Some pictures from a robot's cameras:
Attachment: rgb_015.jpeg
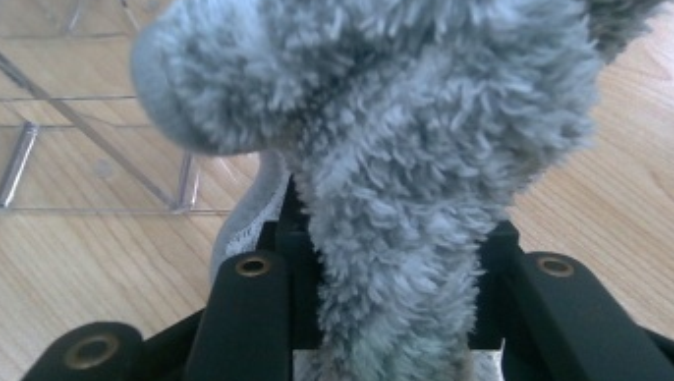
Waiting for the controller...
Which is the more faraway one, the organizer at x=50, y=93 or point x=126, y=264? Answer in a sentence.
The organizer at x=50, y=93 is the more distant one.
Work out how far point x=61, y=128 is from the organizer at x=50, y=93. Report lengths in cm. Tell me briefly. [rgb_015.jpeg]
Just about 2.4 cm.
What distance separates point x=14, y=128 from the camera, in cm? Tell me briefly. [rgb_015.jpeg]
19.9 cm from the camera.
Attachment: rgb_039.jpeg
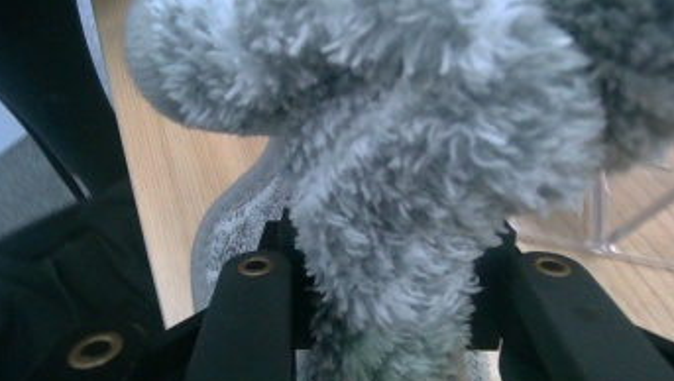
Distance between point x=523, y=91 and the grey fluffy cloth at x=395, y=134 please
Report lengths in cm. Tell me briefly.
Best guess: 1.8 cm.
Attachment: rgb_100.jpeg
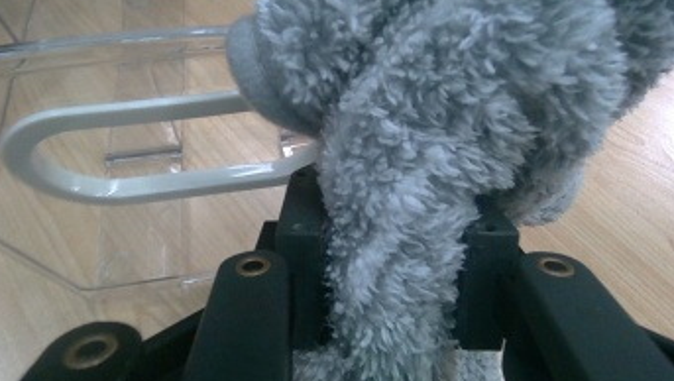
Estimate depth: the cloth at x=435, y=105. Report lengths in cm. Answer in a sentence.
I'd say 6.9 cm.
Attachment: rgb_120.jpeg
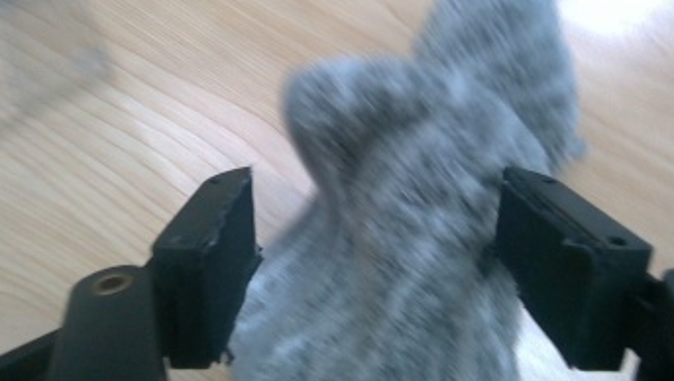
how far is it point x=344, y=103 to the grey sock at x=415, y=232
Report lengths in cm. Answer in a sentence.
It's about 3.8 cm.
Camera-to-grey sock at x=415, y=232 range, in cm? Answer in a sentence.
It's about 10.2 cm away.
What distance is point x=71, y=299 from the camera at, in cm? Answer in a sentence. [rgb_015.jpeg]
Point x=71, y=299 sits about 16.4 cm away.
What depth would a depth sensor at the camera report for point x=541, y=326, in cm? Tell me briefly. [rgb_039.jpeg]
About 6.1 cm from the camera.
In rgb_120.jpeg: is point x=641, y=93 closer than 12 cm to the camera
No
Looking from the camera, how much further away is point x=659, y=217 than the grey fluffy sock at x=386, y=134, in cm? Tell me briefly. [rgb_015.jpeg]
Around 10.0 cm, I think.
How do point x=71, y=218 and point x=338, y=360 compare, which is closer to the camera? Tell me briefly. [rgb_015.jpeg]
Point x=338, y=360, it seems.
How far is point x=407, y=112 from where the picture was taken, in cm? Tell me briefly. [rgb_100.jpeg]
Close to 6.9 cm.
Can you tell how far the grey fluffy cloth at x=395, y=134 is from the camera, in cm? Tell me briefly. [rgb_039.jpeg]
6.4 cm or so.
